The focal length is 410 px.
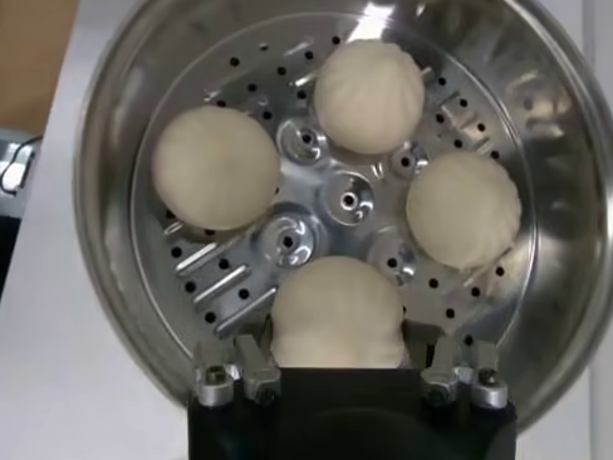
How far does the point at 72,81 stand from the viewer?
1.388 ft

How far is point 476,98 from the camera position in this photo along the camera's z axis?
29.5cm

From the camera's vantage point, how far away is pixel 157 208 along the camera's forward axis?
0.257 m

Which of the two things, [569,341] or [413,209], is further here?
[413,209]

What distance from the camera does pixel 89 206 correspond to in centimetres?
19.1

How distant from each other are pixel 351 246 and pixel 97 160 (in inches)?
6.09

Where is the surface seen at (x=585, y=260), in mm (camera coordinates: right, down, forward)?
(160, 18, 229)

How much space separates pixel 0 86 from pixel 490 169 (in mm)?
1318

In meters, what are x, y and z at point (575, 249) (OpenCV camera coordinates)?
(0.159, 0.011, 0.236)

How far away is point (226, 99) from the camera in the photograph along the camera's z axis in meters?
0.280

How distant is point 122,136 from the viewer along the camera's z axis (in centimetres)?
23.3

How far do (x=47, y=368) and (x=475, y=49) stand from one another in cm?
43.8

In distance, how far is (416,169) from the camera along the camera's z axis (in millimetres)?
284

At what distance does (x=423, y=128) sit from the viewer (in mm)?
291

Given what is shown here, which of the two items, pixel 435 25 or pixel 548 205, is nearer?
pixel 548 205

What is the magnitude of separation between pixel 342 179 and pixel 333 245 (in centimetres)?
4.5

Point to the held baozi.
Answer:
(337,313)

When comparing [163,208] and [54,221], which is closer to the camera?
[163,208]
